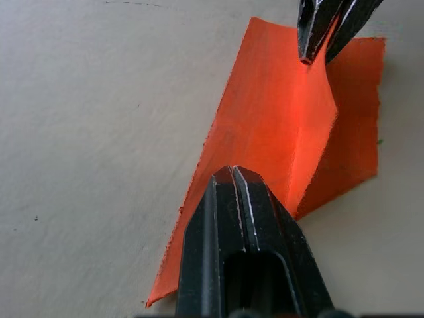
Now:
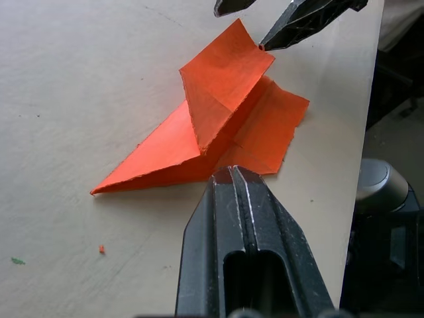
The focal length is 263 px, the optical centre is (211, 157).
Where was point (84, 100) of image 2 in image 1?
[83, 171]
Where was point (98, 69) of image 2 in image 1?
[83, 117]
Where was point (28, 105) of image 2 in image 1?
[17, 213]
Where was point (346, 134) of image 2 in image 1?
out of view
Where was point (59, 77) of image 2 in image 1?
[40, 152]
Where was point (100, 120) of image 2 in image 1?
[113, 190]
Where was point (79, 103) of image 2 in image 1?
[78, 179]
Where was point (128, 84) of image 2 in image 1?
[128, 120]
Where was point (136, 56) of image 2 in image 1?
[122, 75]
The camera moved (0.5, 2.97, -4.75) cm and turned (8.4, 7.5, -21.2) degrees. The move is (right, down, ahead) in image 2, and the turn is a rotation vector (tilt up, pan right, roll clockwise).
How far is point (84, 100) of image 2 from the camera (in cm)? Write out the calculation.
Same point in image 1: (83, 171)
Lens distortion: small
With the camera's turn undone = (83, 171) rotated by (-8.4, -7.5, 21.2) degrees = (34, 154)
Disparity in y = 154 - 100 = 54 px
Pixels from centre = 154 - 157 = -3 px
Depth = (focal length · move down - pixels from centre · move ahead) / disparity = (263 · 2.97 - (-3) · (-4.75)) / 54 = (781.11 - 14.25) / 54 = 766.86 / 54 = 14.2 cm
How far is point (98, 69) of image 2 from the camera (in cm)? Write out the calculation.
Same point in image 1: (83, 117)
Lens distortion: small
With the camera's turn undone = (83, 117) rotated by (-8.4, -7.5, 21.2) degrees = (60, 102)
Disparity in x = 60 - 98 = -38 px
Pixels from centre = 60 - 211 = -151 px
Depth = (focal length · move right - pixels from centre · move ahead) / disparity = (263 · 0.5 - (-151) · (-4.75)) / (-38) = (131.5 - 717.25) / (-38) = -585.75 / (-38) = 15.4 cm
